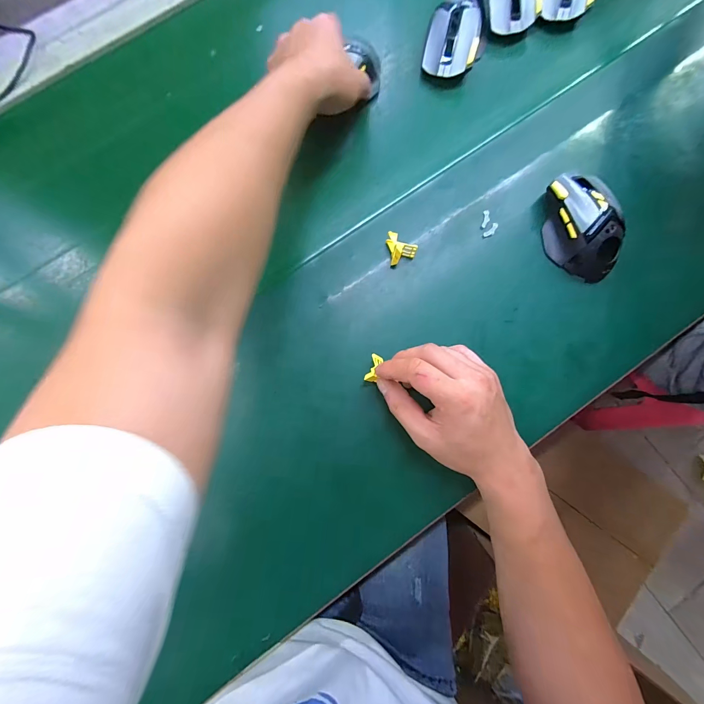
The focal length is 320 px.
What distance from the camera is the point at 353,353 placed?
1.150 feet

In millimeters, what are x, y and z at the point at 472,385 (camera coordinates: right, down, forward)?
(102, 28, 273)

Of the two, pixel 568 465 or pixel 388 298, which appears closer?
pixel 388 298

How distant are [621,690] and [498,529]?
13.8cm

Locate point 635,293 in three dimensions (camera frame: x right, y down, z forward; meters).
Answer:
(0.316, -0.065, 0.360)

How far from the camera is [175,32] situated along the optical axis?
40.4 cm

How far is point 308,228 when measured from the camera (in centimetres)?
37.3

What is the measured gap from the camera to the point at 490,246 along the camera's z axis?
0.37 meters

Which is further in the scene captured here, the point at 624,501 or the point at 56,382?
the point at 624,501

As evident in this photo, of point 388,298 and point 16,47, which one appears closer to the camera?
point 388,298

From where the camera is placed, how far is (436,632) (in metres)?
0.42

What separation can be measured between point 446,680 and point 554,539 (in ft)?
0.94

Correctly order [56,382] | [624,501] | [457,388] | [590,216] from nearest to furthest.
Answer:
[56,382]
[457,388]
[590,216]
[624,501]

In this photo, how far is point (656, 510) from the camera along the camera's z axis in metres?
0.75

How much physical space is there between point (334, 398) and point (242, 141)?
0.24 meters

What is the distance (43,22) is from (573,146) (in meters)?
0.68

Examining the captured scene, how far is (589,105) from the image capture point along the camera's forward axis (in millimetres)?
380

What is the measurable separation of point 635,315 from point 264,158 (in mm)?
405

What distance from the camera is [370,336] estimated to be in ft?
1.17

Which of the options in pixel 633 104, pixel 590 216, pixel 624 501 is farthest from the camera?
pixel 624 501

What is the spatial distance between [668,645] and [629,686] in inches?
39.21

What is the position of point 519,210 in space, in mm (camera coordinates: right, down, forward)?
(189, -159, 364)

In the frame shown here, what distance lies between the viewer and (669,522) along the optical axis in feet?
2.41
